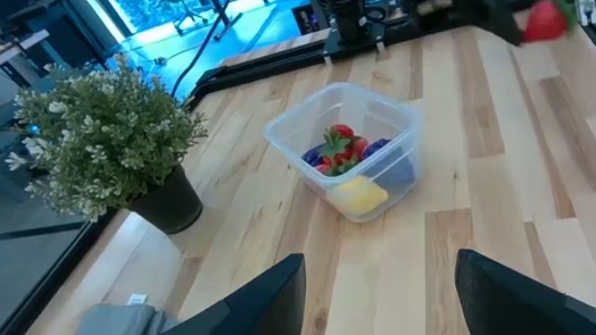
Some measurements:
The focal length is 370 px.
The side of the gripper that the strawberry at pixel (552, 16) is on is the right.
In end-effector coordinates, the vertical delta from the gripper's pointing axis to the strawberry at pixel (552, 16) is ninety-six millimetres up.
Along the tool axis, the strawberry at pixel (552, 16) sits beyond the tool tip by two hundred twenty-two millimetres.
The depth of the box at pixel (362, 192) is three hundred sixty-three millimetres.
